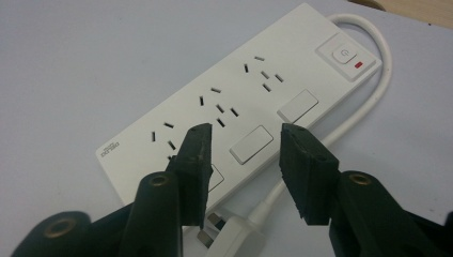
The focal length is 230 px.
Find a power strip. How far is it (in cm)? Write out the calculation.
Position in the image: (240, 96)
Edges: (207, 70), (271, 158)
Size in the image = sqrt((271 - 207)**2 + (158 - 70)**2) = 109 px
Actual size ~ 8.4 cm
Depth = focal length * actual size / size in the image = 230 * 8.4 / 109 = 17.7 cm
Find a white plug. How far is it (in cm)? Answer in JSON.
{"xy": [228, 239], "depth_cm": 13.4}
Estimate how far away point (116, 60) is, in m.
0.227
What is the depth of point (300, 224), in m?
0.163
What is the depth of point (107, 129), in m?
0.201
